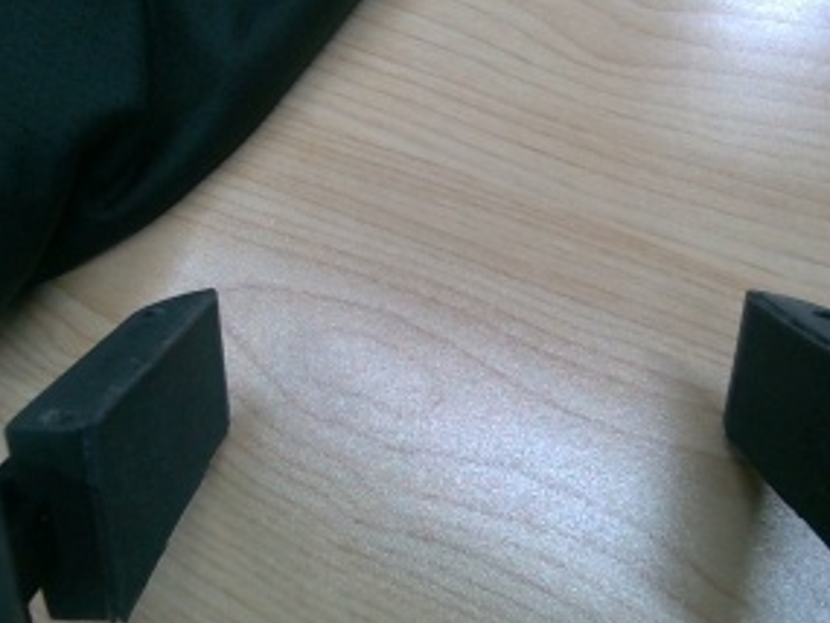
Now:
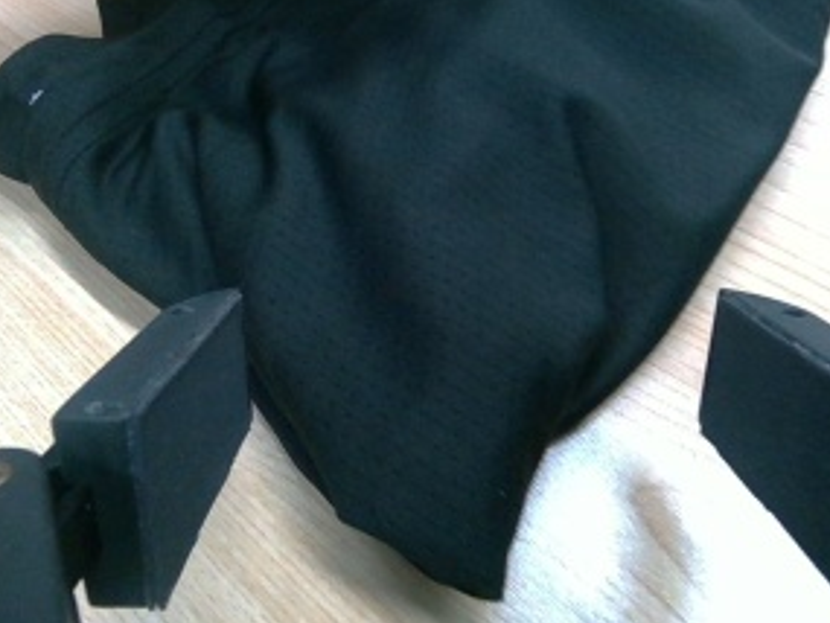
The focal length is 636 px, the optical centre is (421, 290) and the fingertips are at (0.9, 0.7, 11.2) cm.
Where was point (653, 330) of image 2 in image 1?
[220, 132]
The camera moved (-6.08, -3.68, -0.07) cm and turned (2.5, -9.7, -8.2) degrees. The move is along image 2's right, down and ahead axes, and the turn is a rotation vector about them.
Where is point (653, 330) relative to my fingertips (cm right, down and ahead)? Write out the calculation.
In image 1: (220, 132)
Lens distortion: small
Corrected for the turn = (220, 132) rotated by (-2.5, 9.7, 8.2) degrees = (356, 148)
Shift in x = 356 - 653 = -297 px
Pixels from centre = 356 - 421 = -65 px
Depth = (focal length * move right - pixels from centre * move ahead) / shift = (636 * (-6.08) - (-65) * (-0.07)) / (-297) = (-3866.88 - 4.55) / (-297) = -3871.43 / (-297) = 13.0 cm
Right of the camera = (x - centre x) * depth / focal length = (653 - 421) * 13.0 / 636 = 4.7 cm
Down from the camera = (y - centre y) * depth / focal length = (330 - 290) * 13.0 / 636 = 0.8 cm
Offset = (right, down, depth) - fingertips = (4.7, 0.8, 13.0) - (0.9, 0.7, 11.2) = (3.8, 0.1, 1.8) cm
Between the fingers? no
